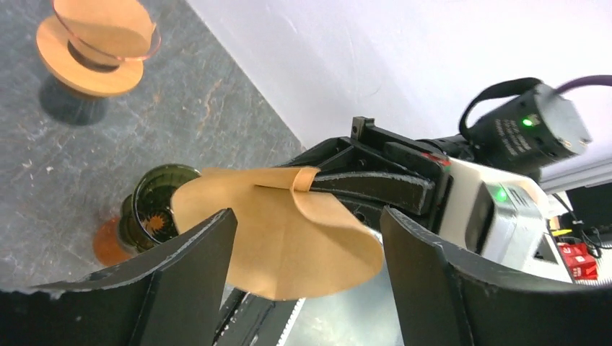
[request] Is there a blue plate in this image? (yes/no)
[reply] no
[request] What's the depth to the filter at (289, 237) (mm)? Reply in plain English.
[reply] I'd estimate 188 mm.
[request] Need the farther of the point at (405, 313) and the point at (228, 146) from the camera. Reply in plain English.
[reply] That's the point at (228, 146).
[request] Which one's nearer, the point at (482, 275) or the point at (227, 27)? Reply in plain English.
[reply] The point at (482, 275) is closest.
